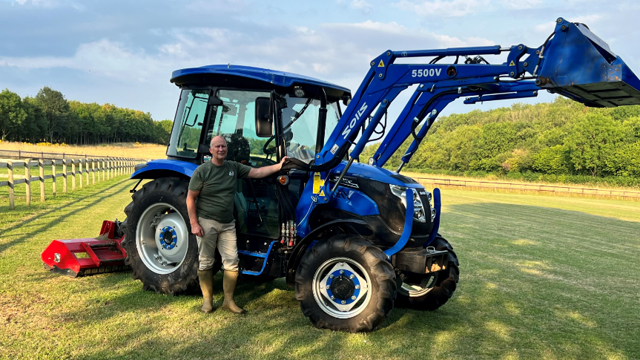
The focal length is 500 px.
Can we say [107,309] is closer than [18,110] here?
Yes

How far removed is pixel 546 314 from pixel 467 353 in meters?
2.00

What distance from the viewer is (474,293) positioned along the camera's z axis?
6.65 metres

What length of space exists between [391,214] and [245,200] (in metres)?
1.62

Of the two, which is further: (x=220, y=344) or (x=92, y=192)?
(x=92, y=192)

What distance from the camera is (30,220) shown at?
1052 cm

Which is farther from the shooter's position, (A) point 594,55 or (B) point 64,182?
(B) point 64,182

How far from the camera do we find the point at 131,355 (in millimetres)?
3889

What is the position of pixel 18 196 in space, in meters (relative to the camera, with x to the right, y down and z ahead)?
(-8.92, 0.48, 14.86)

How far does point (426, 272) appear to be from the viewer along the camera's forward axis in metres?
4.80

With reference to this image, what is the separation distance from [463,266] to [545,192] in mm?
34970

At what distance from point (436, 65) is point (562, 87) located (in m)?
1.13

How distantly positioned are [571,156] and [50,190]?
58788 mm

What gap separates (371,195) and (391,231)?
412 mm

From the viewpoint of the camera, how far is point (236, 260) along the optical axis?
524cm

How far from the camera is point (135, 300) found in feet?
17.6

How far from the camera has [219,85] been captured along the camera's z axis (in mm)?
5664

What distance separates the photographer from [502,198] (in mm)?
31438

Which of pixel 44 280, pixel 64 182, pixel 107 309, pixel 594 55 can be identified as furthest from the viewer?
pixel 64 182

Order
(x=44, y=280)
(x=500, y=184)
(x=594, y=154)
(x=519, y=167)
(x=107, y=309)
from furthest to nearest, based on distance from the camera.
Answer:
1. (x=519, y=167)
2. (x=594, y=154)
3. (x=500, y=184)
4. (x=44, y=280)
5. (x=107, y=309)

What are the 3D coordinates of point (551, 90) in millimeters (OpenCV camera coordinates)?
(2032, -781, 4414)

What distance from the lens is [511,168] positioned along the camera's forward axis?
70500 millimetres

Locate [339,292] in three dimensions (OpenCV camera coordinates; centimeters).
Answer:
(18, 106, 477)
